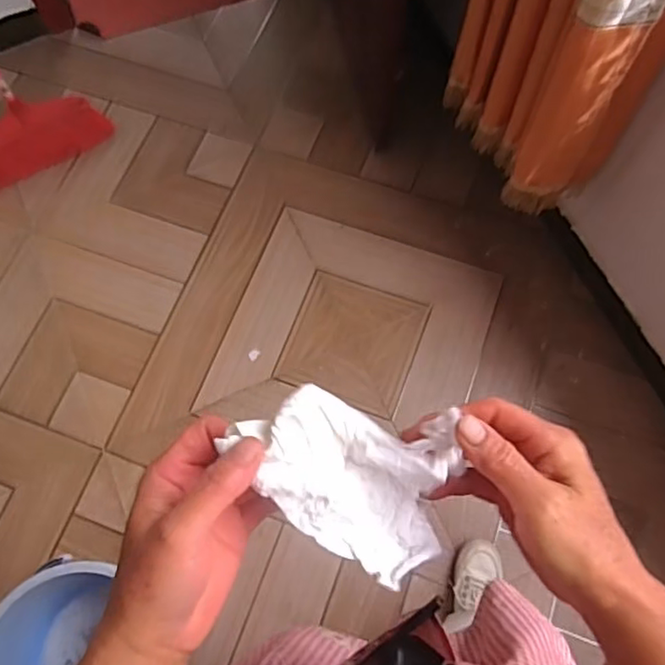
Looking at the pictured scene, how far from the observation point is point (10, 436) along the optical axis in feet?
4.46

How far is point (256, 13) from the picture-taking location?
1.79 meters

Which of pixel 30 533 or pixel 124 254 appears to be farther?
pixel 124 254

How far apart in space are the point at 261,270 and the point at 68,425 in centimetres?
56.1

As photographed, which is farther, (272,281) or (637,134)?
(272,281)

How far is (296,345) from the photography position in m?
1.45

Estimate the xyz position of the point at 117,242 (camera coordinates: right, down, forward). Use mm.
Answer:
(-527, -220, 1528)

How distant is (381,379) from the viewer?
142.4 cm

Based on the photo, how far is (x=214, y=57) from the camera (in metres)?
1.77

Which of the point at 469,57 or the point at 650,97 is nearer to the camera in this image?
the point at 650,97

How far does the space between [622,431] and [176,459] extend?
1.24m

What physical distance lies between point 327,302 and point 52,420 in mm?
667

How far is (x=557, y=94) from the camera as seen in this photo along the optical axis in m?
1.03

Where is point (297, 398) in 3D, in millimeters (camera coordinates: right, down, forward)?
(-18, 34, 323)

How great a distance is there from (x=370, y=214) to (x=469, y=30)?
1.592 ft

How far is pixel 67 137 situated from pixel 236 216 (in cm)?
48.9

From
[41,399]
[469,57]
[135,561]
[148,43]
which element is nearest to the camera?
[135,561]

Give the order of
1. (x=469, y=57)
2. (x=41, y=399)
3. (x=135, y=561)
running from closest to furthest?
(x=135, y=561) → (x=469, y=57) → (x=41, y=399)

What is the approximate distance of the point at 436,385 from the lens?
55.32 inches

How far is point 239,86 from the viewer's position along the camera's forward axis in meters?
1.74

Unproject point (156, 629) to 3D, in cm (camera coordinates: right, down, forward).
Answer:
(-8.6, 14.5, 30.5)

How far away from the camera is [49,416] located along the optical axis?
1.38 meters

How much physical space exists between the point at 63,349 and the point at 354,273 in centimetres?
69.8
